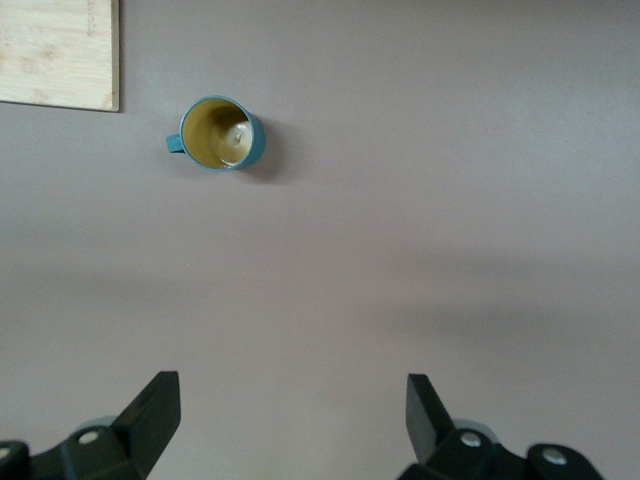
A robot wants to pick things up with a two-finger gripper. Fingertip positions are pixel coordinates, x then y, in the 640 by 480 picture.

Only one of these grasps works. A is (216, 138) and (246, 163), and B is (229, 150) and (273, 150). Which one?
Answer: B

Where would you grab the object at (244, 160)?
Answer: [[244, 144], [264, 156]]

